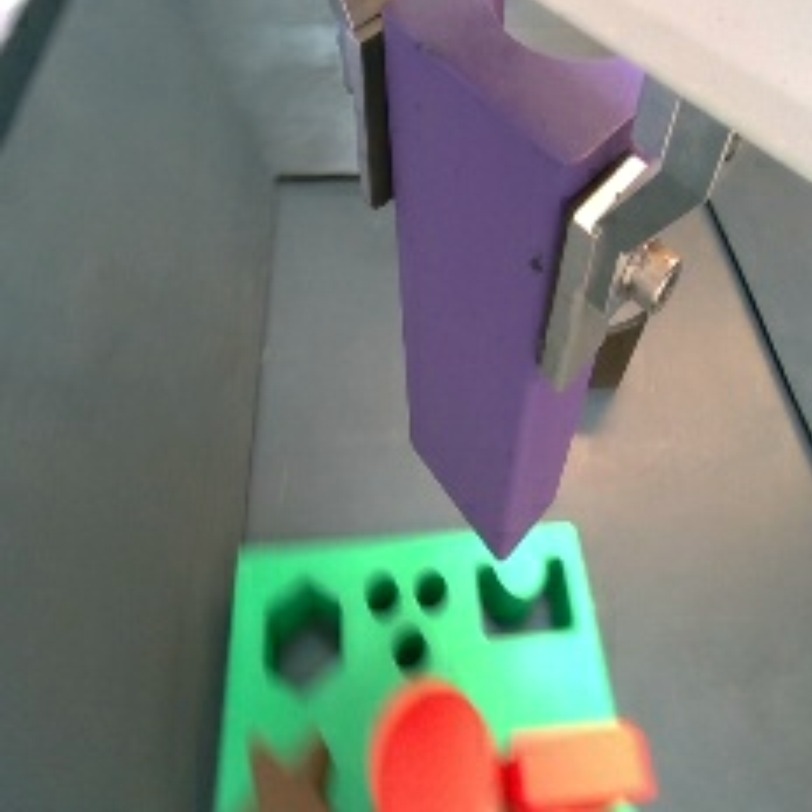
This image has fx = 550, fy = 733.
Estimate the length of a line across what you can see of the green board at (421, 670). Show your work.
Real size ≈ 22.9 cm
Edge pixels: (230, 684), (604, 657)
Size in pixels = sqrt((604 - 230)^2 + (684 - 657)^2) = 375 px
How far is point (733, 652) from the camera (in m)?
0.402
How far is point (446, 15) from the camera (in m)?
0.127
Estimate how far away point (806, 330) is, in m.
0.521
